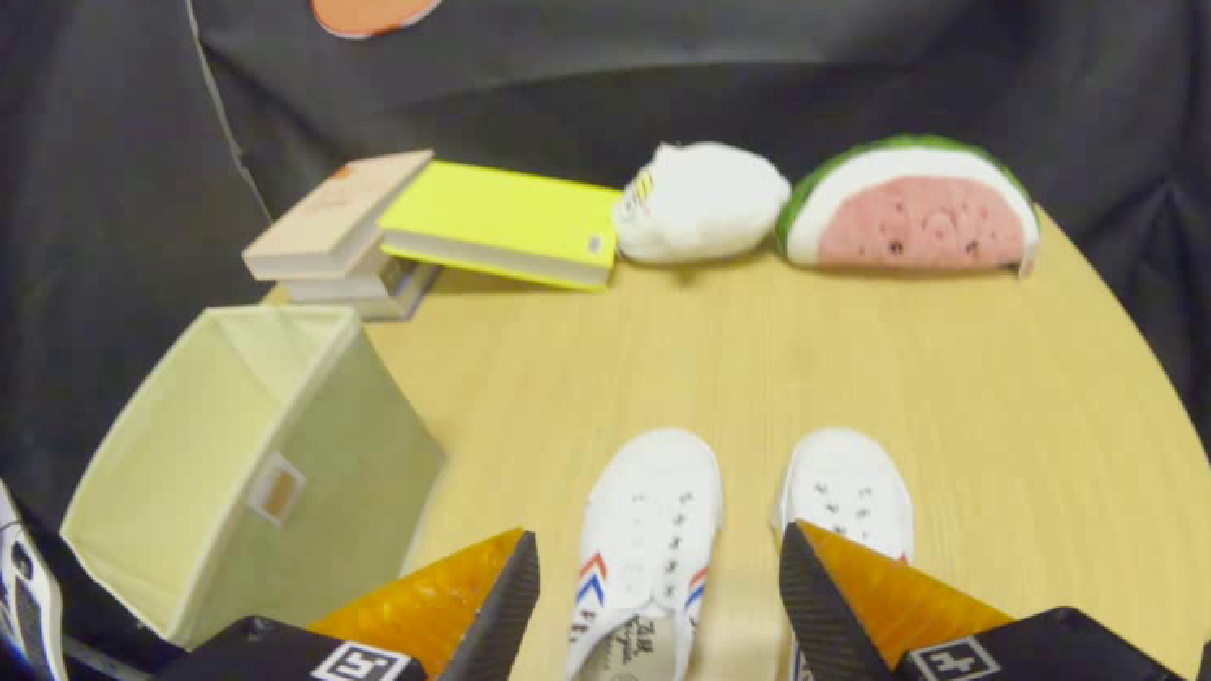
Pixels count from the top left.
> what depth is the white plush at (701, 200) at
51.8 centimeters
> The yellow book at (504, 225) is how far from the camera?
53.9 centimeters
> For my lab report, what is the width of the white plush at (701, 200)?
19.1 centimeters
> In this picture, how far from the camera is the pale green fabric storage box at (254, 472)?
20.2 centimeters
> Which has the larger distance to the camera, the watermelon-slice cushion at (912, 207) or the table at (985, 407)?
the watermelon-slice cushion
